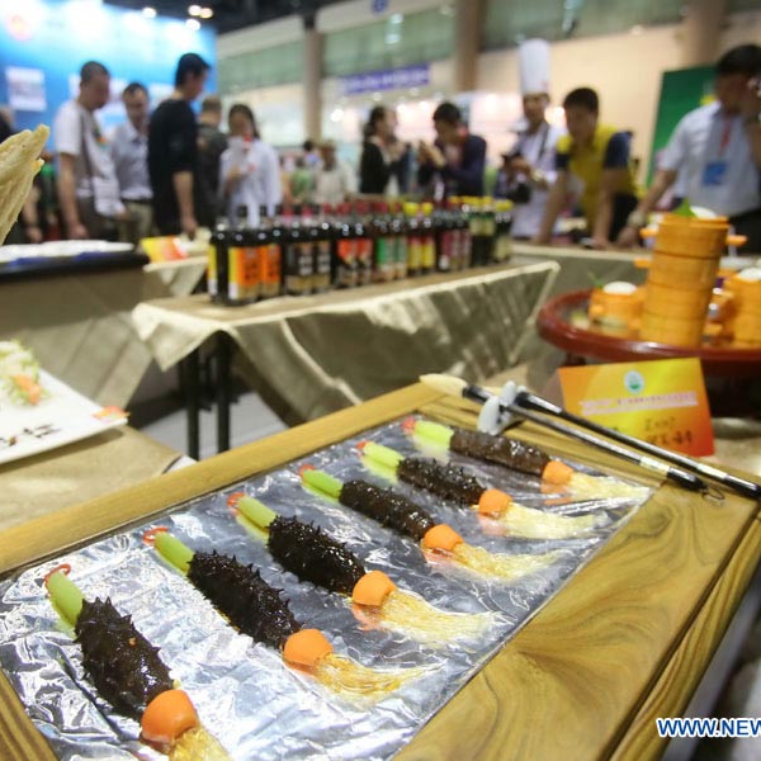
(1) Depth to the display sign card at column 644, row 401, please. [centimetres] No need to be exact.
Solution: 77 centimetres.
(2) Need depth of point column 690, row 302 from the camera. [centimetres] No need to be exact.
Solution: 83 centimetres.
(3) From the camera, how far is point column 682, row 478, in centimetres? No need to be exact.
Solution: 63 centimetres.
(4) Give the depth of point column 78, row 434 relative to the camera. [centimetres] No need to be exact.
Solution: 79 centimetres.
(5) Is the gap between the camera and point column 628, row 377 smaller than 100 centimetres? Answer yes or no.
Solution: Yes.
